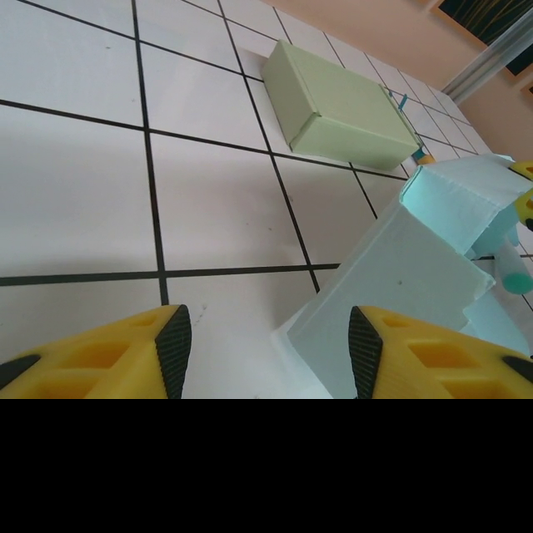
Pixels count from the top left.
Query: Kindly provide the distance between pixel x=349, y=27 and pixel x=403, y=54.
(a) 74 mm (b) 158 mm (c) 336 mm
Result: b
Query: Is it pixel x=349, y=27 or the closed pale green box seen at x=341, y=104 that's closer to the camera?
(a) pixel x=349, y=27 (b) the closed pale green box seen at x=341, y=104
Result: b
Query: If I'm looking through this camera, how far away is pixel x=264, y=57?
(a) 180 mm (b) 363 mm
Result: b
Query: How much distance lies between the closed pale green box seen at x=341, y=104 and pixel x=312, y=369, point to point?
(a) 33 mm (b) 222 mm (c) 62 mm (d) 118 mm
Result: b
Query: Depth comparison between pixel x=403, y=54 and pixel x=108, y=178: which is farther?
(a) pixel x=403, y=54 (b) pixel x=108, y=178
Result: a
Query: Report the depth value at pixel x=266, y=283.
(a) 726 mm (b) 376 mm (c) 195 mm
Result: c
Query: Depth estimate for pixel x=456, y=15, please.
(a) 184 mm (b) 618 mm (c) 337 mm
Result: b
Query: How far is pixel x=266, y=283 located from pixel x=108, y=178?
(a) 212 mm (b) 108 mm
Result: b
